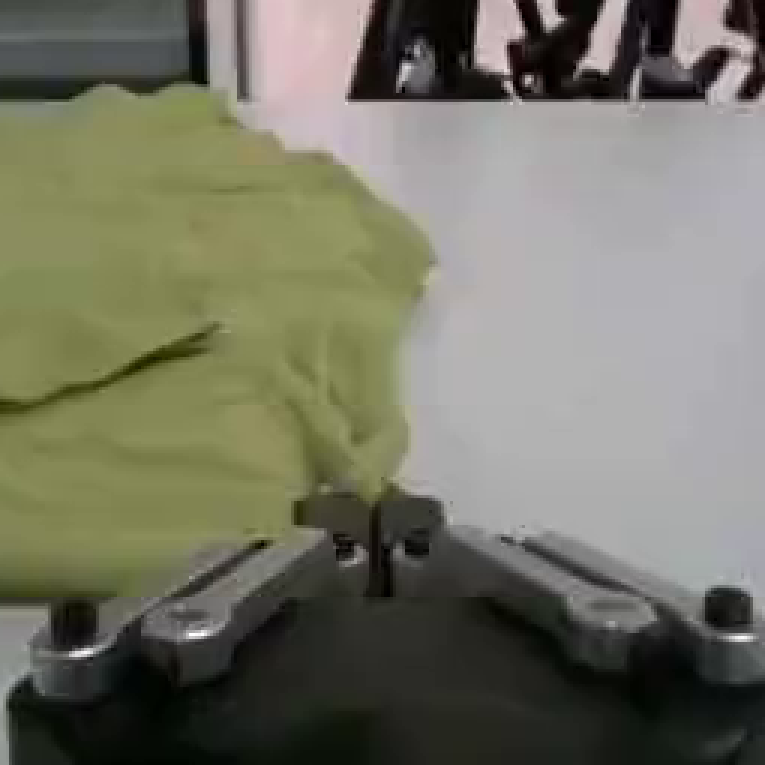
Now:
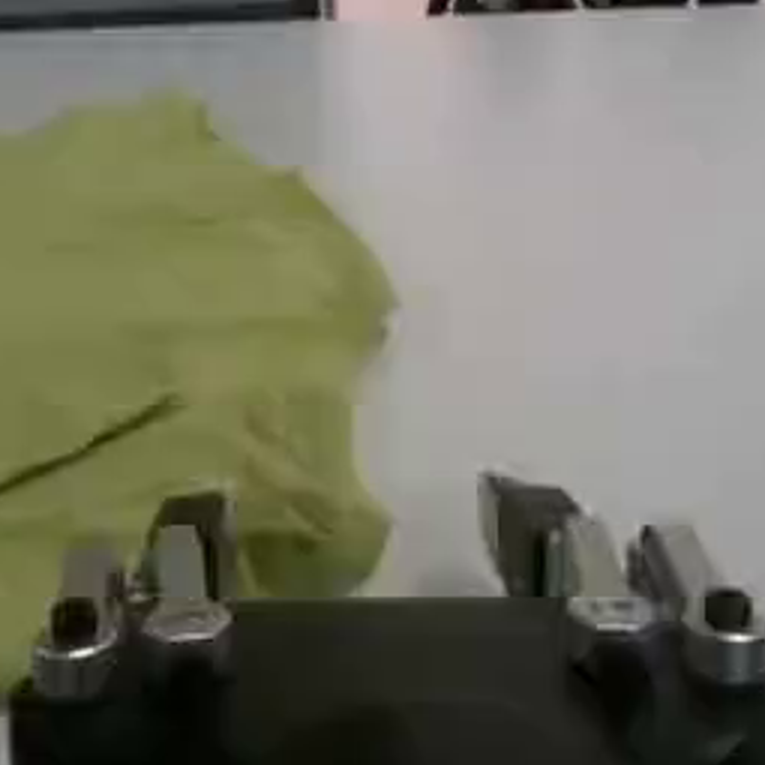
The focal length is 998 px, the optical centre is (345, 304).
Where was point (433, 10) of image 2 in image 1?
[355, 92]
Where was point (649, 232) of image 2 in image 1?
[566, 450]
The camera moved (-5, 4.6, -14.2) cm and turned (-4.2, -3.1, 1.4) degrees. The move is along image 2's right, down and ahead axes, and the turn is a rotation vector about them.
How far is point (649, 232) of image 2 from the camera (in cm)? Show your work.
Same point in image 1: (566, 450)
Lens distortion: small
Corrected for the turn = (566, 450) rotated by (4.2, 3.1, -1.4) degrees = (624, 371)
Disparity in y = 371 - 232 = 139 px
Pixels from centre = 371 - 304 = 67 px
Depth = (focal length × move down - pixels from centre × move ahead) / disparity = (998 × 4.6 - 67 × (-14.2)) / 139 = (4590.8 - (-951.4)) / 139 = 5542.2 / 139 = 39.9 cm
